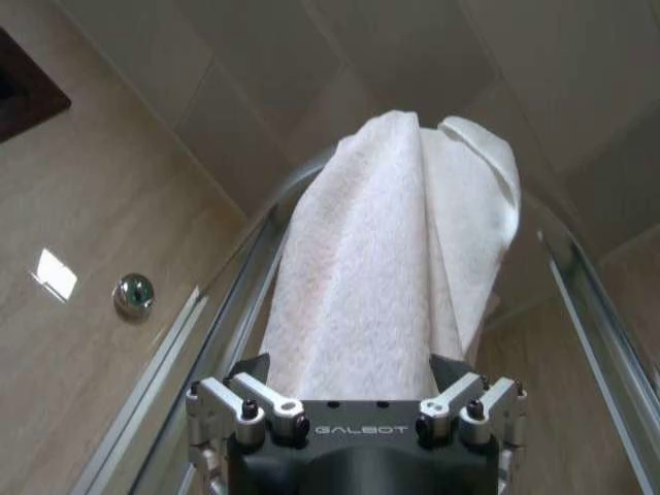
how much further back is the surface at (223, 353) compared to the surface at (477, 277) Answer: Seen from the camera, the surface at (223, 353) lies further off than the surface at (477, 277) by about 10.2 cm.
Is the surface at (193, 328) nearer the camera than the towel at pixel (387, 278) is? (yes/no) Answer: no
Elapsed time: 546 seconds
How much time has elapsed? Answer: 546 seconds
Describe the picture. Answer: A robot gripper is at a pale cloth in a tiled space with shiny metal rails and a round chrome knob on the left.
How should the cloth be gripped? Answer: Pinch a fold gently but firmly.
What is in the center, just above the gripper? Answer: A whitish cloth, likely a towel.
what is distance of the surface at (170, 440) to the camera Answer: The surface at (170, 440) has a depth from the camera of 41.6 cm.
